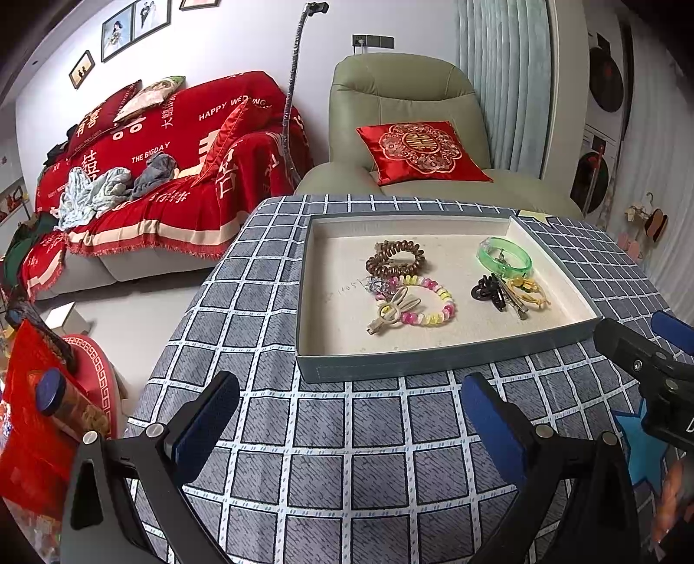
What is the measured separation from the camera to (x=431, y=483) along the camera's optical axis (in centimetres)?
13.1

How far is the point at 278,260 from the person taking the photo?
0.305m

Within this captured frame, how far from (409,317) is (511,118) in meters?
1.300

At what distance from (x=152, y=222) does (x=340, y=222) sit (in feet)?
2.961

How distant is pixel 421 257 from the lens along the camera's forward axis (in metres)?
0.268

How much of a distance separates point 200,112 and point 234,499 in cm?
164.4

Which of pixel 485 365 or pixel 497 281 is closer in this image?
pixel 485 365

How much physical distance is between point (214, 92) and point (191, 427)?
5.391ft

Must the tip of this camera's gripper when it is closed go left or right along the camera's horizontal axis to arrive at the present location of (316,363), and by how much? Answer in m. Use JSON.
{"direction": "left", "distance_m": 0.022}

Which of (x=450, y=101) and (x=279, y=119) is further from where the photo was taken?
(x=279, y=119)

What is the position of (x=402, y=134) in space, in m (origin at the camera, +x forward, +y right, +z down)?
(0.863, 0.198, -0.611)

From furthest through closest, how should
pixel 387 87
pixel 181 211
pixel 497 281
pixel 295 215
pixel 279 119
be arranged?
pixel 279 119, pixel 387 87, pixel 181 211, pixel 295 215, pixel 497 281

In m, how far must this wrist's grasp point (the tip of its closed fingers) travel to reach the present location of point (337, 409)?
0.062

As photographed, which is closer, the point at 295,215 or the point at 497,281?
the point at 497,281

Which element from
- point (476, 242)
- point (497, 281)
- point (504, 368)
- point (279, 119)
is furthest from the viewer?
point (279, 119)

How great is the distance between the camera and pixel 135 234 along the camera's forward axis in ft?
2.628

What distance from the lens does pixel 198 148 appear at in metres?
1.124

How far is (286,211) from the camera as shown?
412 millimetres

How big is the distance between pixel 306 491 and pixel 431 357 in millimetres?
121

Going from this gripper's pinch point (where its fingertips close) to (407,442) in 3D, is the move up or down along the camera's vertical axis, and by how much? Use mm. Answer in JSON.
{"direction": "down", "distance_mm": 60}

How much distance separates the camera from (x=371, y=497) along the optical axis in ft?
0.418

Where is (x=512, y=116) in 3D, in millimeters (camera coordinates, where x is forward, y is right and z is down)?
(878, 765, -851)

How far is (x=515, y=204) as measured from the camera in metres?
0.673

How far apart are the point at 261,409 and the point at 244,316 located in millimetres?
102

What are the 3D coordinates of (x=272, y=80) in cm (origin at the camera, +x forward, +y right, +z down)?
(110.1, -44.2, -123.0)

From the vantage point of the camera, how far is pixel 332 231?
33.5 centimetres

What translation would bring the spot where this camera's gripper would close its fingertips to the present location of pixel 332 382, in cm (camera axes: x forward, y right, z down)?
(6.0, -1.3, 2.8)
